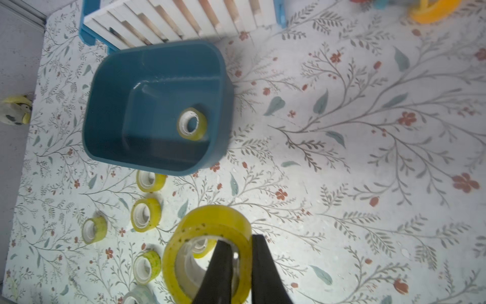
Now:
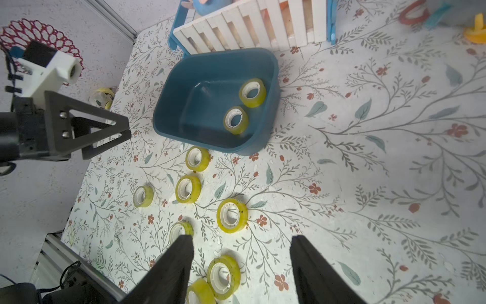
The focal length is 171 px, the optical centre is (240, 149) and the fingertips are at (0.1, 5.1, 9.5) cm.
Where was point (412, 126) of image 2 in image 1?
[368, 118]
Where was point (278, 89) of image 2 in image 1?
[230, 86]
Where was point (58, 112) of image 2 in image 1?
out of view
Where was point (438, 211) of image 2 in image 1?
[394, 202]
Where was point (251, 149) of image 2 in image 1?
[211, 159]
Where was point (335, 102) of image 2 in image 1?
[293, 96]
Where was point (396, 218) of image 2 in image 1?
[359, 214]
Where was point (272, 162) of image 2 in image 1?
[235, 170]
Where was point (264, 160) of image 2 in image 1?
[226, 170]
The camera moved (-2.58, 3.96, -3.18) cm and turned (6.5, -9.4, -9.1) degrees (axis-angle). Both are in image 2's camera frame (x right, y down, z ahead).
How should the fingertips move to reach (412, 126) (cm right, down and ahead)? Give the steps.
Same point in image 1: (368, 118)
Lens distortion: small
Without the rotation = (368, 118) rotated by (-6.5, 9.4, 9.1) degrees = (419, 160)
Shift in y = 160 − 126 = 34 px
Pixels from centre = 160 − 149 = 11 px
Depth = (focal length × move down − pixels from centre × move ahead) ÷ shift = (171 × 3.96 − 11 × (-3.18)) ÷ 34 = (677.16 − (-34.98)) ÷ 34 = 712.14 ÷ 34 = 20.9 cm
Right of the camera ≈ 21.2 cm
Down from the camera ≈ -2.6 cm
From the fingertips = (right, down, depth) − fingertips = (21.2, -2.6, 20.9) − (0.1, 5.1, 9.5) = (21.1, -7.7, 11.4) cm
Is that point where the fingertips would close? no
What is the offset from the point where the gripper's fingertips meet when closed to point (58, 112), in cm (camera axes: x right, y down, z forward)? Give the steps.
Same point in image 1: out of view, so can't triangulate
Depth ≈ 19.5 cm
Right of the camera ≈ -20.9 cm
Down from the camera ≈ -4.0 cm
From the fingertips = (right, down, depth) − fingertips = (-20.9, -4.0, 19.5) − (0.1, 5.1, 9.5) = (-21.0, -9.1, 10.0) cm
Is that point where the fingertips would close? no
